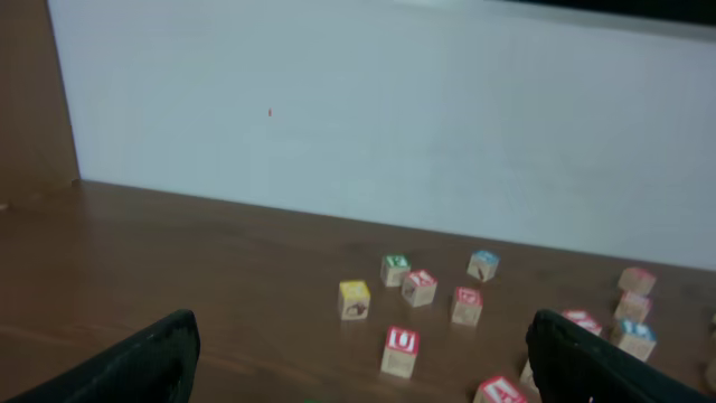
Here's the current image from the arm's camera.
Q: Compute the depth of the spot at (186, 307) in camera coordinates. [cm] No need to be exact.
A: 39 cm
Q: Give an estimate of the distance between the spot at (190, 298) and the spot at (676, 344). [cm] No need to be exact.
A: 58 cm
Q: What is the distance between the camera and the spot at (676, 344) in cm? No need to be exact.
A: 44 cm
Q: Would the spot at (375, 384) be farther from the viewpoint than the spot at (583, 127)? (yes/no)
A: no
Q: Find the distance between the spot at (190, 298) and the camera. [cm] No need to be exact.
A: 41 cm
